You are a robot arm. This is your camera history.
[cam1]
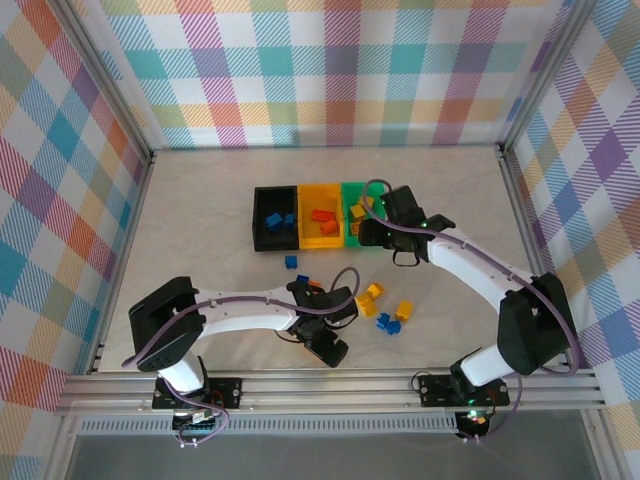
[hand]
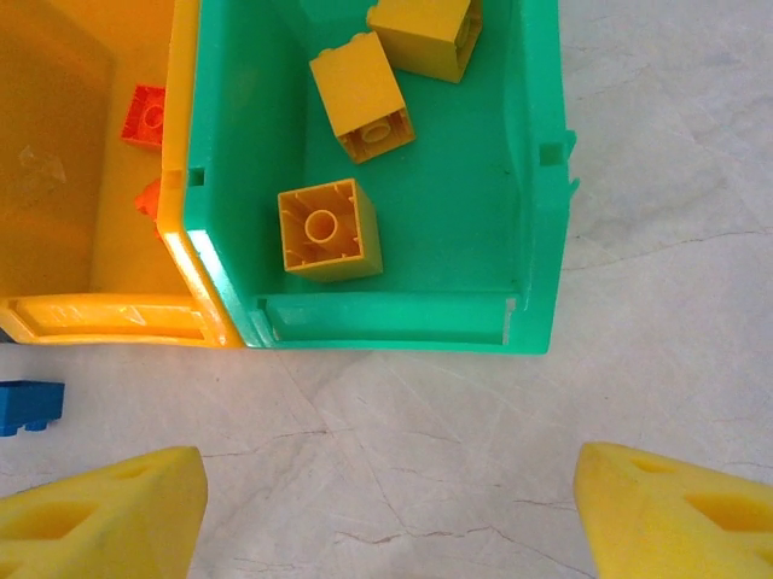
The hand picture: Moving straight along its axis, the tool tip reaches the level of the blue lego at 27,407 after 11.9 cm.
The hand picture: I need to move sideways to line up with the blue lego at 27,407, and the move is 18.1 cm left.
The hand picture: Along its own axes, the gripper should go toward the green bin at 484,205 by 4.4 cm right and 1.3 cm up.
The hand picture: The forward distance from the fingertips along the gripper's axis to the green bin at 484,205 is 13.9 cm.
